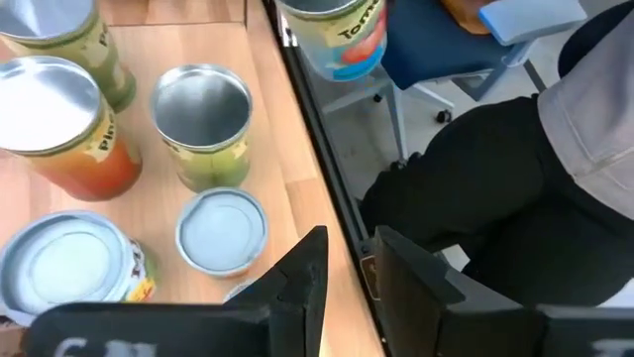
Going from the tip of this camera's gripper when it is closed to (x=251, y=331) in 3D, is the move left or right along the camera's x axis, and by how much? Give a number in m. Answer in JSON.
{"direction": "left", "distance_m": 0.018}

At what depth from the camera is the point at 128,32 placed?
334 millimetres

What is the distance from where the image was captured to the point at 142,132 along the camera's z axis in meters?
0.301

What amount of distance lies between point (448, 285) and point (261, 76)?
0.391m

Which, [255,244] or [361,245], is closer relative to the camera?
[255,244]

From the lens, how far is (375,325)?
33.5 centimetres

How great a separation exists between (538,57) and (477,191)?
5.551 ft

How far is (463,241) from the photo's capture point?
0.625 meters

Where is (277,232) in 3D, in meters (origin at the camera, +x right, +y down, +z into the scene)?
(-0.039, 0.046, 0.296)

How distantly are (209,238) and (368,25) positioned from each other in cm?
17.4

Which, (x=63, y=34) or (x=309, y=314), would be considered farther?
(x=63, y=34)

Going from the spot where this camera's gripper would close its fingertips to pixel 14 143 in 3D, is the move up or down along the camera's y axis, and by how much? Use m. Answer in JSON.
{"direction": "up", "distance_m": 0.042}

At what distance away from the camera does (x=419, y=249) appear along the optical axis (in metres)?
0.086

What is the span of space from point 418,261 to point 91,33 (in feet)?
0.886

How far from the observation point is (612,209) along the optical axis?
1.773ft

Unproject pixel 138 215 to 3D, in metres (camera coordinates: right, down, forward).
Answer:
(-0.157, 0.028, 0.275)

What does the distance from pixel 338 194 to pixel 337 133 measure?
100.9 cm

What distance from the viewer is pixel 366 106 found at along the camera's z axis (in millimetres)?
1440

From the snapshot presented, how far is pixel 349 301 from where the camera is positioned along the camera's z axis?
33.7 centimetres

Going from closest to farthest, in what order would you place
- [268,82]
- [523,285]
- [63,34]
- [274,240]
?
1. [63,34]
2. [274,240]
3. [268,82]
4. [523,285]

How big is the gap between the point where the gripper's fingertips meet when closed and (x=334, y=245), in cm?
25.1

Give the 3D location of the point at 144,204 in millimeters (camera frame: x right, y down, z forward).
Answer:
(-154, 19, 279)

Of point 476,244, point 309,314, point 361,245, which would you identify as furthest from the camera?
point 476,244

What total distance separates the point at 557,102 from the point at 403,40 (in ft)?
1.410

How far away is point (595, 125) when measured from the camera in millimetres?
537

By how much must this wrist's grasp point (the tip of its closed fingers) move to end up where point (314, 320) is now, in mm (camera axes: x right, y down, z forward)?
(-11, 11, -39)

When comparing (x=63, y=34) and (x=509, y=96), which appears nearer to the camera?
(x=63, y=34)
